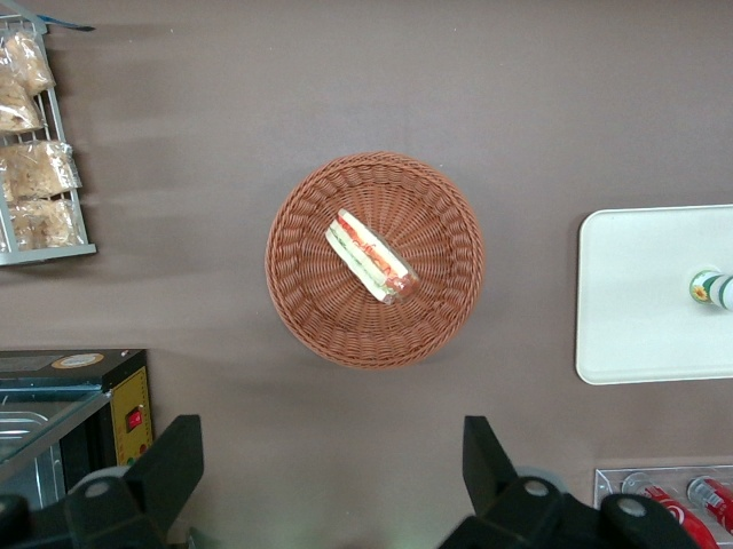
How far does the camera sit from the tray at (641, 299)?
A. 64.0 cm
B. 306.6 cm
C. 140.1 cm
A. 64.0 cm

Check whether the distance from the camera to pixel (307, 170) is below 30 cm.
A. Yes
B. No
B. No

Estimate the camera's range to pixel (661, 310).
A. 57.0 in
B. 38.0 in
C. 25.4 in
C. 25.4 in

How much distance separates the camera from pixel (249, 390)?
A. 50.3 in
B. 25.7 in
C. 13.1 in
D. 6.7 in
B. 25.7 in

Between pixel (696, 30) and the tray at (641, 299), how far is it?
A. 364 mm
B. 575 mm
A. 364 mm

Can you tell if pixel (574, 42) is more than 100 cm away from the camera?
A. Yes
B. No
B. No

